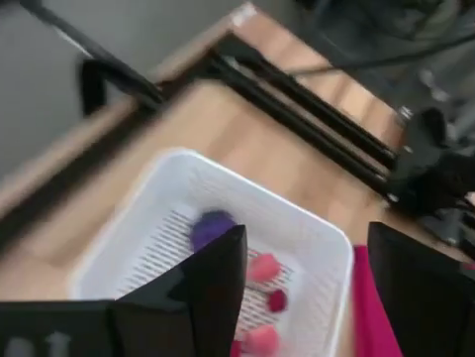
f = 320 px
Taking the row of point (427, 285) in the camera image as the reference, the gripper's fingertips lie above it.
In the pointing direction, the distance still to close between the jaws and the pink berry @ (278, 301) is 0.17 m.
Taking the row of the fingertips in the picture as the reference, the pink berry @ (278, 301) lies below it.
